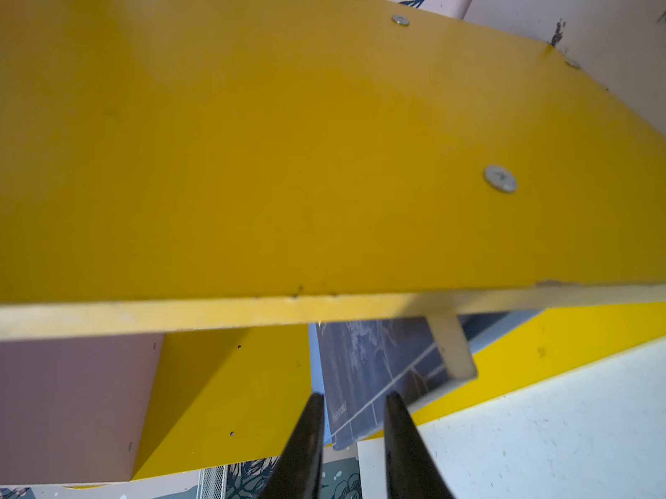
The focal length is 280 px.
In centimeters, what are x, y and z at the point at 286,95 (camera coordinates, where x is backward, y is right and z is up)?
(-9.0, -1.4, 4.6)

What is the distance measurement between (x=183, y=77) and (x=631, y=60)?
0.243 meters

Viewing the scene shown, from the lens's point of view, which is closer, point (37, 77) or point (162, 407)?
point (37, 77)

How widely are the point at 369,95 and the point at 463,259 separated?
6.8 centimetres

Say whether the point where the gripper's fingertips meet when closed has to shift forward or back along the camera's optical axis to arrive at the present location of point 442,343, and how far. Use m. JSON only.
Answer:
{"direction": "back", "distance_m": 0.024}

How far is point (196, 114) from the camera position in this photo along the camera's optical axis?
0.251ft

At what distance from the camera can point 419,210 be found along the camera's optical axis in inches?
2.80

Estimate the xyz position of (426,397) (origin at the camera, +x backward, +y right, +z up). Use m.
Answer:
(-0.082, 0.028, -0.041)

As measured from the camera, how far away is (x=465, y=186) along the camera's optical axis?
8.1 centimetres

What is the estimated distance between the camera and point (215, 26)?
10.7 centimetres

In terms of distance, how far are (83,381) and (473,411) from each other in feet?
1.335

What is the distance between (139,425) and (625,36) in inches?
25.40

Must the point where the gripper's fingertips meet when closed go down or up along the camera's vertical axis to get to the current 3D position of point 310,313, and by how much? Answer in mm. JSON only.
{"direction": "up", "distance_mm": 37}

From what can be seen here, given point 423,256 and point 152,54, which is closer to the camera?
point 423,256

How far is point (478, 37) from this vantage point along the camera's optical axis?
171 millimetres

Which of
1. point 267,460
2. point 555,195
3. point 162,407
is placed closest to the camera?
point 555,195

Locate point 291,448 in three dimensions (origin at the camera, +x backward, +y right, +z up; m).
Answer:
(-0.071, -0.010, -0.046)

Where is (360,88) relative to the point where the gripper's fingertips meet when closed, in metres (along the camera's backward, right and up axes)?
(-0.007, 0.004, 0.105)

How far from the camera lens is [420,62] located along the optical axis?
12.8cm

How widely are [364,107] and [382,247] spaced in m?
0.055

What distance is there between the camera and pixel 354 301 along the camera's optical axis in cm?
5.7

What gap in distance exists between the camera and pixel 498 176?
8.6 cm

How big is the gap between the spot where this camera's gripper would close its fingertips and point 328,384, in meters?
0.134

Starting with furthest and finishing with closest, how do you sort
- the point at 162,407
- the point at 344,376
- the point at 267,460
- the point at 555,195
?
the point at 267,460, the point at 162,407, the point at 344,376, the point at 555,195

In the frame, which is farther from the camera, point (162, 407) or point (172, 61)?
point (162, 407)

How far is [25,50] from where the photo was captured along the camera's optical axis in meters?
0.078

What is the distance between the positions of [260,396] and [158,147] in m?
0.501
